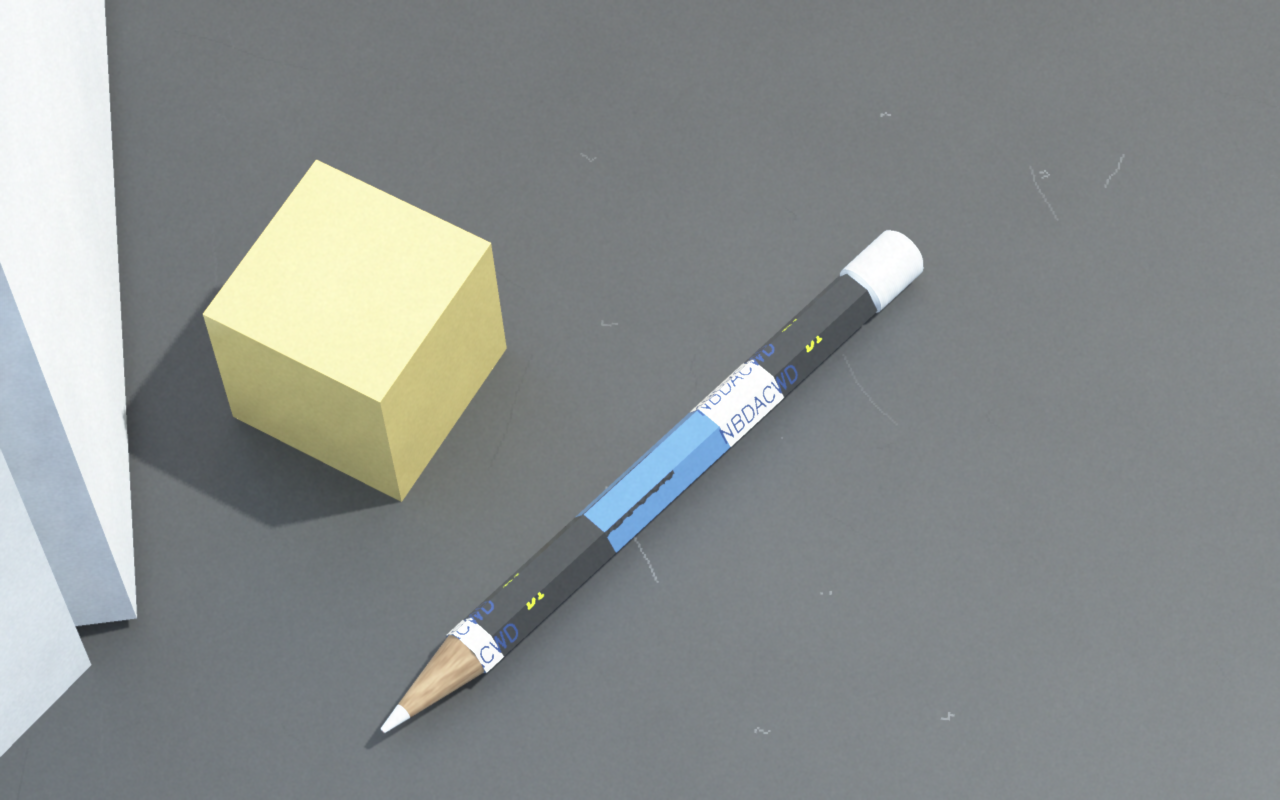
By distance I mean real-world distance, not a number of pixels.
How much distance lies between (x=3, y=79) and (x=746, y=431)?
6.44 inches

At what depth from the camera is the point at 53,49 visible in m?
0.62

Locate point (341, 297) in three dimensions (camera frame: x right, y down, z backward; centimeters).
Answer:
(-5.4, -1.9, -62.9)

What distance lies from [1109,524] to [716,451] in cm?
7.4

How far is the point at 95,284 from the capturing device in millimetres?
638

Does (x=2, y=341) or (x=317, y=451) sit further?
(x=317, y=451)

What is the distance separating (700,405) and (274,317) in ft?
0.27

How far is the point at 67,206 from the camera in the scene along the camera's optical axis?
0.61 metres

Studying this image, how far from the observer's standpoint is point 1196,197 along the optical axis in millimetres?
677

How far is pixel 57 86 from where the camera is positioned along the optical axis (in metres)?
0.62

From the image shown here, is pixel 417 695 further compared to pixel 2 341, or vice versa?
pixel 417 695

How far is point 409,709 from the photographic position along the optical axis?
622 mm

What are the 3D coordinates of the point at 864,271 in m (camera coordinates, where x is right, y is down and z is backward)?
(0.043, -0.024, -0.659)

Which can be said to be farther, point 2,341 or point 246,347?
point 246,347

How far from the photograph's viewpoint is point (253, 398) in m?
0.65

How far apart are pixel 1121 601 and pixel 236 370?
168mm

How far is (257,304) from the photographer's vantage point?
629 mm
